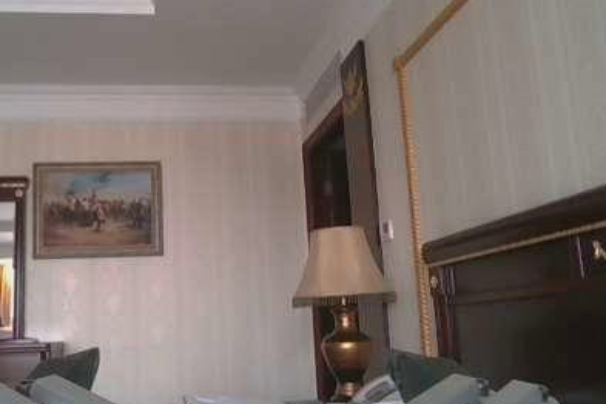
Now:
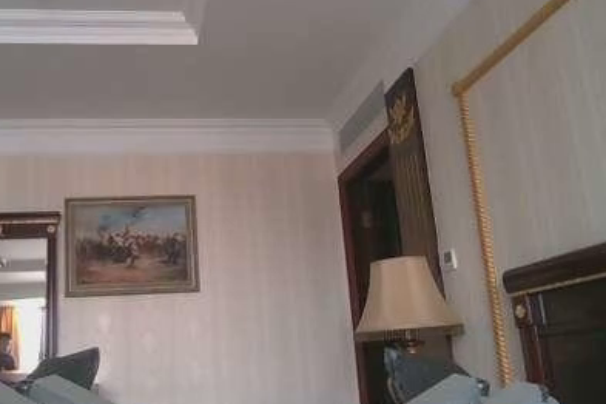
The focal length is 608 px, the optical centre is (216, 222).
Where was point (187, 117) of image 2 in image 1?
[154, 85]
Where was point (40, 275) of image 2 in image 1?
[10, 236]
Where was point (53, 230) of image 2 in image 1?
[21, 194]
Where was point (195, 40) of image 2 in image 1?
[151, 10]
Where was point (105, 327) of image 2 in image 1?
[71, 289]
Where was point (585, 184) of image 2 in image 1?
[491, 162]
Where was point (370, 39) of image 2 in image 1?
[327, 10]
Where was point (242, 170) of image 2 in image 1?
[208, 137]
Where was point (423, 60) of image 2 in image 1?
[371, 34]
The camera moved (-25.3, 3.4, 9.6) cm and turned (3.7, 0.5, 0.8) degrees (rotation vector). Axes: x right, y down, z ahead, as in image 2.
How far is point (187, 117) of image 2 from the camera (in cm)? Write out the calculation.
In image 1: (154, 85)
Lens distortion: small
Without the rotation = (154, 85) rotated by (-3.7, -0.5, -0.8) degrees = (148, 127)
Shift in x = 148 - 187 = -39 px
Pixels from centre = 148 - 216 = -68 px
Depth = (focal length * move right - pixels from centre * move ahead) / shift = (608 * (-25.3) - (-68) * 9.6) / (-39) = (-15382.4 - (-652.8)) / (-39) = -14729.6 / (-39) = 377.7 cm
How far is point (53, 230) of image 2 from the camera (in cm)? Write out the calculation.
In image 1: (21, 194)
Lens distortion: small
Without the rotation = (21, 194) rotated by (-3.7, -0.5, -0.8) degrees = (15, 236)
Shift in x = 15 - 53 = -38 px
Pixels from centre = 15 - 216 = -201 px
Depth = (focal length * move right - pixels from centre * move ahead) / shift = (608 * (-25.3) - (-201) * 9.6) / (-38) = (-15382.4 - (-1929.6)) / (-38) = -13452.8 / (-38) = 354.0 cm
